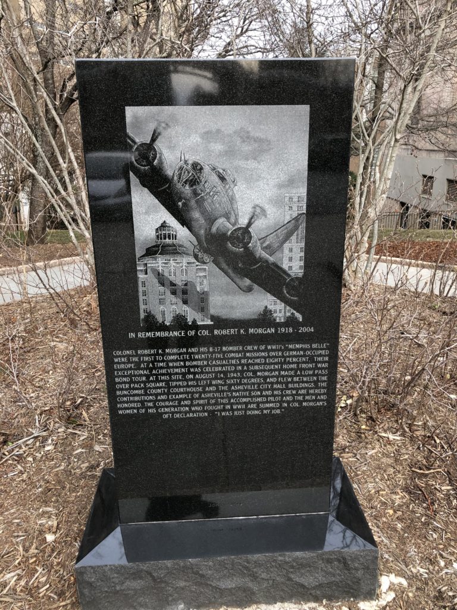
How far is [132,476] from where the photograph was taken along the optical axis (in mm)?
2795

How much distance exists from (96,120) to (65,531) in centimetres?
249

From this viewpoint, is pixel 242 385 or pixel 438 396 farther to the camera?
pixel 438 396

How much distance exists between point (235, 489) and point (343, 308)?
3.61 meters

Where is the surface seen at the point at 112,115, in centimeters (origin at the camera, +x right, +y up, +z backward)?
(-54, 87, -224)

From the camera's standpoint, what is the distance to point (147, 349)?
2580 mm

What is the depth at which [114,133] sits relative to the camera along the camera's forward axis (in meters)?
2.26

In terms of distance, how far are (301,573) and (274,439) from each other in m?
0.72

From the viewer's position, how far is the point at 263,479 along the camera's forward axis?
2.86m

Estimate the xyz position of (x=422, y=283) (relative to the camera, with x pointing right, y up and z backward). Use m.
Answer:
(3.13, 0.35, -7.84)

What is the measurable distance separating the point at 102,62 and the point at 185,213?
0.76m

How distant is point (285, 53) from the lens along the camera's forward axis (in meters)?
8.51

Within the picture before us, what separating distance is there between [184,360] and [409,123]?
1397 cm

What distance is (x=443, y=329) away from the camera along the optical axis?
4.67 m

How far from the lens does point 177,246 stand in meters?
2.43

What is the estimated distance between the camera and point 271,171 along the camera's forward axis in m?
2.35

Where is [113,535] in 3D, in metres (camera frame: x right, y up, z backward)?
(-0.65, -1.30, -2.74)

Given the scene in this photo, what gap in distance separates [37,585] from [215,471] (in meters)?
1.18

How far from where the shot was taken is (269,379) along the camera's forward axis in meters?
2.69

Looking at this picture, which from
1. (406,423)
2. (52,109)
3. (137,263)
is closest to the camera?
(137,263)

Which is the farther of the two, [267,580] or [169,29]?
[169,29]

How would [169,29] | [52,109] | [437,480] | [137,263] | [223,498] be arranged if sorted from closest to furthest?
[137,263] → [223,498] → [437,480] → [52,109] → [169,29]

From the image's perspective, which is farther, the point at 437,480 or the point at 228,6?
the point at 228,6
